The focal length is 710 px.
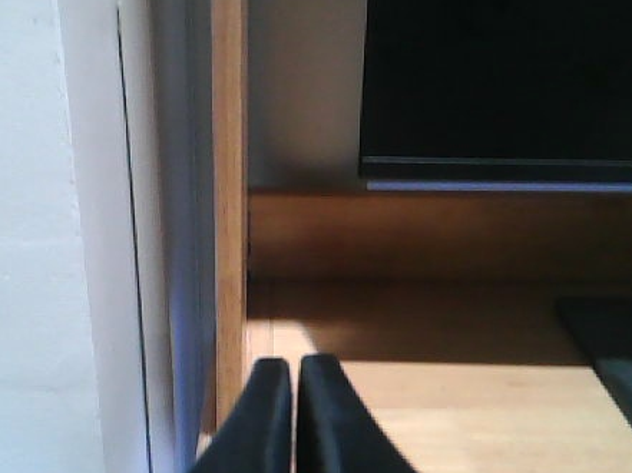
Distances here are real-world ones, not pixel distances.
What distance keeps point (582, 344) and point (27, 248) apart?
0.401 meters

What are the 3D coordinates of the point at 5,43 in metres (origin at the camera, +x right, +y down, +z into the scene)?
(-0.141, -0.087, 0.319)

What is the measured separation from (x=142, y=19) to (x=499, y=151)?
22.6cm

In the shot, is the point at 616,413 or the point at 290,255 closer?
the point at 616,413

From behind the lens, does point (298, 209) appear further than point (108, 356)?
Yes

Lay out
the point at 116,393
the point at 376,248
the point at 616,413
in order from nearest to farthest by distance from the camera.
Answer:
the point at 116,393 → the point at 616,413 → the point at 376,248

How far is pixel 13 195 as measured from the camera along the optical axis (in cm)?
35.1

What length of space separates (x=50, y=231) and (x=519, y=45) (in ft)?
0.885

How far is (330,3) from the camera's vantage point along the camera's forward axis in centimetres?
58.4

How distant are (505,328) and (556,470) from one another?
16.2 cm

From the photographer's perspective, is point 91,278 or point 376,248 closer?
point 91,278

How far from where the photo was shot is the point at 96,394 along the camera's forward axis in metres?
0.403

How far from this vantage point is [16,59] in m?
0.321

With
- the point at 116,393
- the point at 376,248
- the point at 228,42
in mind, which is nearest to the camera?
the point at 228,42

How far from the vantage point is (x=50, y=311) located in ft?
1.245

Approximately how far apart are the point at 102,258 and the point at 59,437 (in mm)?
115

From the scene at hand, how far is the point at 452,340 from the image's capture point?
0.556 metres

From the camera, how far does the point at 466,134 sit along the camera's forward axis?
41.4 cm

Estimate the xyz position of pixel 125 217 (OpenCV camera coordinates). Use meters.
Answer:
(-0.110, -0.011, 0.405)

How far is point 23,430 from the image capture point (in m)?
0.411

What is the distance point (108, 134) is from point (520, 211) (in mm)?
383

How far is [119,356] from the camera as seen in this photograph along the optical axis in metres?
0.420

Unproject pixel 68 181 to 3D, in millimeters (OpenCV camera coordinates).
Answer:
(-123, -27, 349)
